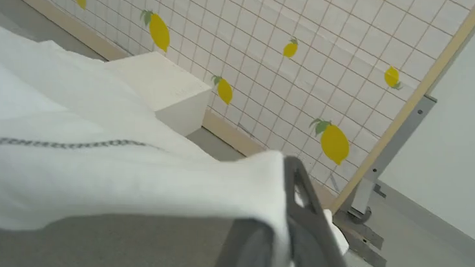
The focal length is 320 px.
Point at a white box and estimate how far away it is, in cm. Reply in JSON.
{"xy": [159, 88], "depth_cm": 81.9}
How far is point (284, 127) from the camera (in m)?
0.849
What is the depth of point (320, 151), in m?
0.822
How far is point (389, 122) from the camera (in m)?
0.713
